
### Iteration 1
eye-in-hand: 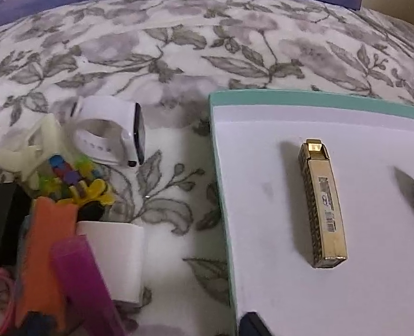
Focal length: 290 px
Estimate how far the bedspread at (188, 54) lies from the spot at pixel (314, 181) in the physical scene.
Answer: approx. 17.1 cm

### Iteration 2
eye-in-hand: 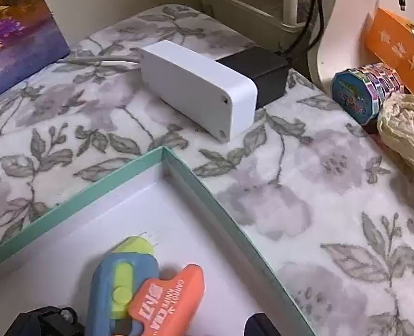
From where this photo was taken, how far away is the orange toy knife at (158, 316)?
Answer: approx. 12.5 cm
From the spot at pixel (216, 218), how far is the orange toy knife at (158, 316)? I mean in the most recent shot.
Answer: approx. 7.2 cm
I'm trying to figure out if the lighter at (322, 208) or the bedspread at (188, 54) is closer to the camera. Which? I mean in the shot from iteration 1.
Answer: the lighter
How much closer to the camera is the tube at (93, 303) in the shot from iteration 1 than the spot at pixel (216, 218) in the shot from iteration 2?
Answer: 6.4 cm
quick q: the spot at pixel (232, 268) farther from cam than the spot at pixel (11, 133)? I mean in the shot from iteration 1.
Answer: no
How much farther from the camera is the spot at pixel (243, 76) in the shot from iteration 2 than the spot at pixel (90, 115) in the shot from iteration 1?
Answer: 5.8 cm
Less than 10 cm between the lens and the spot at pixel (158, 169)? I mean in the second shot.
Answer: no
